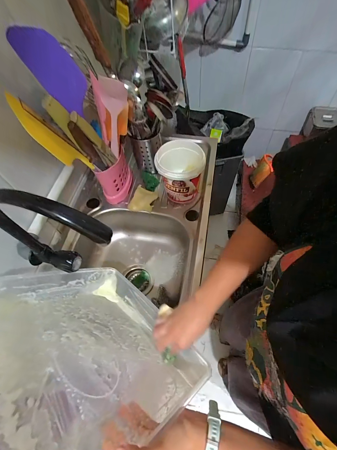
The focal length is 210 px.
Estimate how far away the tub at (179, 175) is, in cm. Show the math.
Opposite edges: (179, 138), (180, 204)
Physical size ≈ 18.9 cm
Apparent size = √((180 - 179)² + (204 - 138)²) = 66 px
Distance = focal length × physical size / apparent size = 210 × 18.9 / 66 = 60.1 cm
